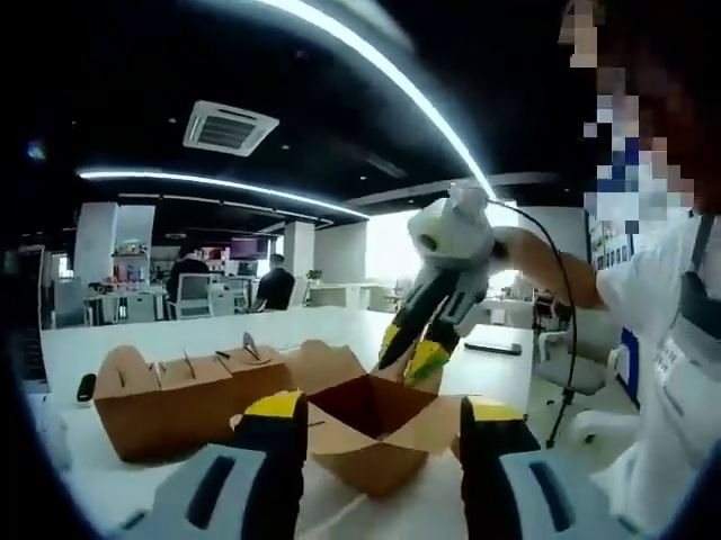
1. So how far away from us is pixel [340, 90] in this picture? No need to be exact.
1.69 m from the camera.
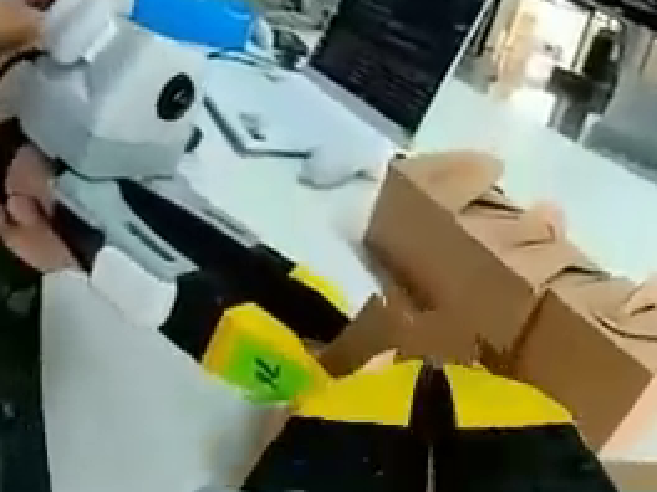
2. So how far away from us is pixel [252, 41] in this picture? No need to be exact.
1.17 m from the camera.
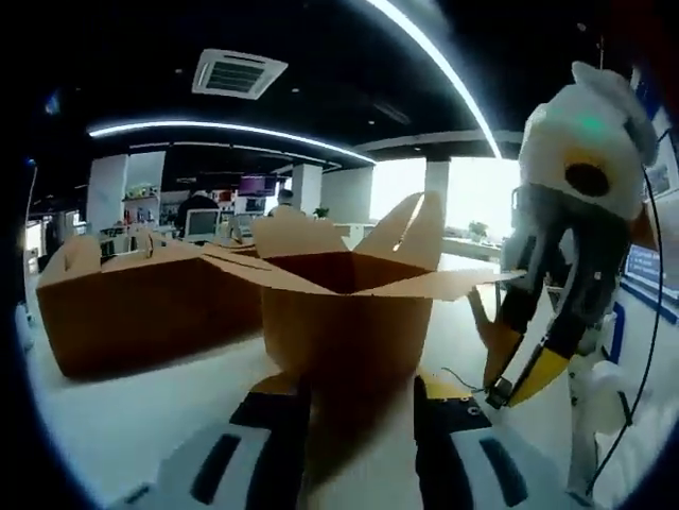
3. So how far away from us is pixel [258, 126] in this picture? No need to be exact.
3.04 m from the camera.
